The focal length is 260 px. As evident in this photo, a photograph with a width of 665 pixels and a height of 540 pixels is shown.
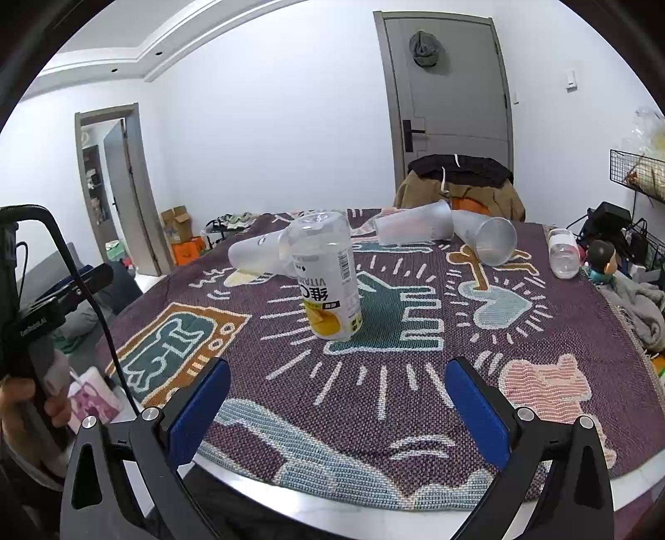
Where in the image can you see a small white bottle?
(563, 253)

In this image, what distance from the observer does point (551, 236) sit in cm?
34.8

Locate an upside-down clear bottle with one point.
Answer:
[328, 276]

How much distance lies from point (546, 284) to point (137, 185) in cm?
328.5

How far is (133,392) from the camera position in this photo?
0.716ft

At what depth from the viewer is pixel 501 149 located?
4.427 ft

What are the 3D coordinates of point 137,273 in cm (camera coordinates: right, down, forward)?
(-274.6, -16.5, 275.0)

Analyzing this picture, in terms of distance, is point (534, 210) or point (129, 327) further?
point (534, 210)

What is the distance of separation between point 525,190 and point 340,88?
1.448m

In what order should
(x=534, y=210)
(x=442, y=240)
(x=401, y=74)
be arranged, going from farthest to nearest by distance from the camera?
1. (x=401, y=74)
2. (x=534, y=210)
3. (x=442, y=240)

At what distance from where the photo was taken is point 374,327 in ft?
0.966

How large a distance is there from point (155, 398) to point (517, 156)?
2.054 metres

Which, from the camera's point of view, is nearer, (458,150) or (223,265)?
(223,265)

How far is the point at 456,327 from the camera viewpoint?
0.273 m

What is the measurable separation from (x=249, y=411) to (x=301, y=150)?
1.926 metres

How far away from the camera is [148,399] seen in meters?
0.209

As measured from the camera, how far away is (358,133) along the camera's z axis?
5.212 ft

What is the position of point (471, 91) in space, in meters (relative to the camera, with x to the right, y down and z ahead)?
(0.925, -1.339, 1.194)

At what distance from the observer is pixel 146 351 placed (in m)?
0.288
